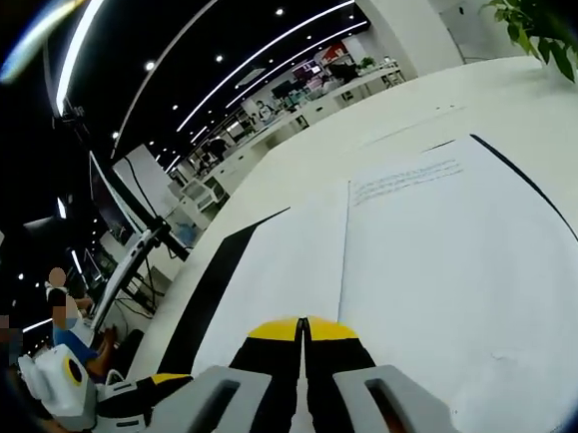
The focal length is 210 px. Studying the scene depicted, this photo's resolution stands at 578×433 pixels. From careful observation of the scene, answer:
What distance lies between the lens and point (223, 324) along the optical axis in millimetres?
212

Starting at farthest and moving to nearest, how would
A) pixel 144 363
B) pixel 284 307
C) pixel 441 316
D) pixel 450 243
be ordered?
pixel 144 363, pixel 284 307, pixel 450 243, pixel 441 316

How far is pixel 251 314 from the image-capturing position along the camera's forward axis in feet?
0.645

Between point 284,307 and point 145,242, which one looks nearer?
point 284,307

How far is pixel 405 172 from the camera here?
21.1cm

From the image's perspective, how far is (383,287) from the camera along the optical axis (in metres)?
0.128

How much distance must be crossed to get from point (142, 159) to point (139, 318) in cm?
401.9

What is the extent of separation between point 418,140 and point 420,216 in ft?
0.608

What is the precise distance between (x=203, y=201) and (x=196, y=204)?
0.506ft

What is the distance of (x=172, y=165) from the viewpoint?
5.315 meters

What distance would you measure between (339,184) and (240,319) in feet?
0.703

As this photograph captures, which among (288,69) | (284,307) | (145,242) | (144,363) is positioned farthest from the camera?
(288,69)

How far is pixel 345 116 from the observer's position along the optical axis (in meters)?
0.692

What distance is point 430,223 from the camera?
14.0 centimetres

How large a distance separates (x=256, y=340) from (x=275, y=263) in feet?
0.540

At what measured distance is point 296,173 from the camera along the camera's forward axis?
47.8 centimetres

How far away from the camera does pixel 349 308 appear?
0.435 ft

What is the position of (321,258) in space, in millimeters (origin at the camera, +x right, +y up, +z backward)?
(31, -40, -194)

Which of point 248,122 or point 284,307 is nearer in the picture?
point 284,307

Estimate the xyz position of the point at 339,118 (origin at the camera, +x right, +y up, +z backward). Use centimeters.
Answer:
(18.7, 37.3, -71.8)

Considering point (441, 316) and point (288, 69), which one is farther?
point (288, 69)

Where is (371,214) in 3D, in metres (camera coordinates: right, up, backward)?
(0.081, 0.003, -0.196)

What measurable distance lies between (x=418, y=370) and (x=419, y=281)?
5.9 centimetres
